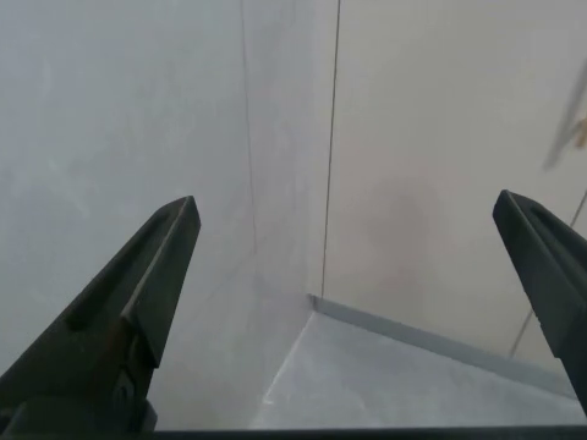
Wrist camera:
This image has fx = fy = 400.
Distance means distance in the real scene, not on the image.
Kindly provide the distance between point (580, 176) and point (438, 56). Roughly 261 millimetres.
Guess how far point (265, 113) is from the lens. Roughly 505 millimetres.
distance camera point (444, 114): Roughly 564 millimetres.
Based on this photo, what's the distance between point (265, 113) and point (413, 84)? Roughly 221 millimetres.
